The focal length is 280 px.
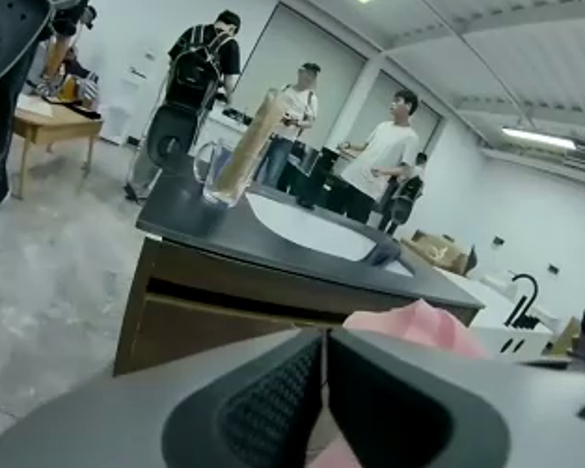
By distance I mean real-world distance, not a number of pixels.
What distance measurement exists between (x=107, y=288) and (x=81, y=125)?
1.190 metres

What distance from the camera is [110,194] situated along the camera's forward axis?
193.5 cm

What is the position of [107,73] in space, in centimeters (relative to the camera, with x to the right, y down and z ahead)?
(-230.6, -186.8, 280.2)

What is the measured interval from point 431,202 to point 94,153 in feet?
16.799

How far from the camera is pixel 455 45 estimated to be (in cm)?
263.8

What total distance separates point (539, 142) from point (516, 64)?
195.3 centimetres

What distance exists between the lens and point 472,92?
355.5 centimetres

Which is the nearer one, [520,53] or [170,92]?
[170,92]

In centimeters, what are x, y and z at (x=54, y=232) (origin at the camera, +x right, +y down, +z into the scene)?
(-124.3, 2.4, 126.8)

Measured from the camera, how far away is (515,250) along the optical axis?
4.043 m

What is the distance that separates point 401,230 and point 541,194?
2.558 metres

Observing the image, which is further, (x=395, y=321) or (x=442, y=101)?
(x=442, y=101)

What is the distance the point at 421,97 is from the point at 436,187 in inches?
64.86

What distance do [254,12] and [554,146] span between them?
4.835 m

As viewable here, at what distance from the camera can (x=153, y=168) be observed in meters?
1.970

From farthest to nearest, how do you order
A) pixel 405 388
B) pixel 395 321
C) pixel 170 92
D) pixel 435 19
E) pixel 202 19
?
pixel 202 19, pixel 435 19, pixel 170 92, pixel 395 321, pixel 405 388

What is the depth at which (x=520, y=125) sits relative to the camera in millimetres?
3245

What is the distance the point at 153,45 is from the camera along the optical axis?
110.93 inches

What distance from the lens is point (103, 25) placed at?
8.267 feet

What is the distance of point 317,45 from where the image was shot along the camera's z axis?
341.0cm

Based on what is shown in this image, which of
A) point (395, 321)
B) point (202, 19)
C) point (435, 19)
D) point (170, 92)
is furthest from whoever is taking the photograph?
point (202, 19)

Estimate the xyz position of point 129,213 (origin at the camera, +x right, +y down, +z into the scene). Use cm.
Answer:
(-112.8, -12.0, 183.2)

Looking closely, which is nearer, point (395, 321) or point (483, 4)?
point (395, 321)
